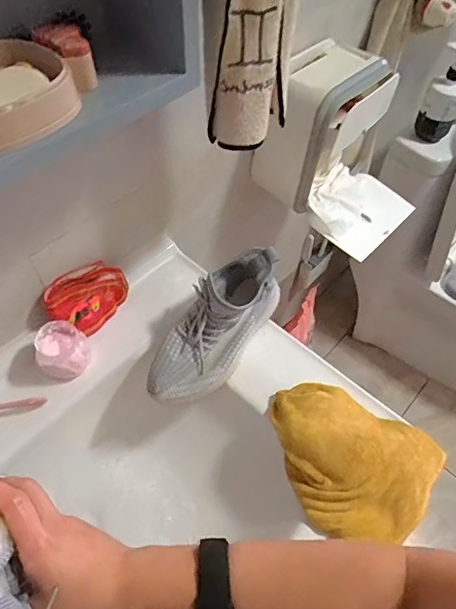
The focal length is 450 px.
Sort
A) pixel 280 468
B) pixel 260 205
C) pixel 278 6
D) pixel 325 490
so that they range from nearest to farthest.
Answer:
pixel 278 6
pixel 325 490
pixel 280 468
pixel 260 205

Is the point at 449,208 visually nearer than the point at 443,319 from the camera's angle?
Yes

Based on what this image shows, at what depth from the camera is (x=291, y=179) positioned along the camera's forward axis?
0.756 metres

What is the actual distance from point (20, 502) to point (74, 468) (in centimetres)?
32.5

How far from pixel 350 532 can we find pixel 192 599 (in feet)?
0.701

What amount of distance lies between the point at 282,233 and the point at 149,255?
639 millimetres

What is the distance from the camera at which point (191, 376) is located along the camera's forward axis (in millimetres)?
572

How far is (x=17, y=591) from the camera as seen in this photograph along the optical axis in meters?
0.330

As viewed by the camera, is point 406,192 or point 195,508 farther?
point 406,192

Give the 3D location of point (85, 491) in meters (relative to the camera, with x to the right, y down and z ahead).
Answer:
(-0.202, 0.264, 0.631)

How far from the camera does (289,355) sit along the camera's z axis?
2.072 feet

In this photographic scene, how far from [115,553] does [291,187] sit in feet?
2.001

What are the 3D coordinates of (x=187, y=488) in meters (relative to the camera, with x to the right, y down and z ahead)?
(-0.057, 0.256, 0.618)

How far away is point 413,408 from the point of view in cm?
149.0

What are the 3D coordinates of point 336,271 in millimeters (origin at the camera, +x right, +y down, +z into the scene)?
(347, -105, 1428)

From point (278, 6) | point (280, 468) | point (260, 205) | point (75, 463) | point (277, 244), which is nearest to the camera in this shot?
point (278, 6)

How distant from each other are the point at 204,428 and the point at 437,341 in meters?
1.022

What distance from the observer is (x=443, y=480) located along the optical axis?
127.8 cm

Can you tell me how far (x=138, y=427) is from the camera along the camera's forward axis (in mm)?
656

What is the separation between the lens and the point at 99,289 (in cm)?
62.3

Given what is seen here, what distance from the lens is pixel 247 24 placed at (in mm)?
414

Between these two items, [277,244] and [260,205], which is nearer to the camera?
[260,205]

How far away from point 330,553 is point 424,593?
67 mm
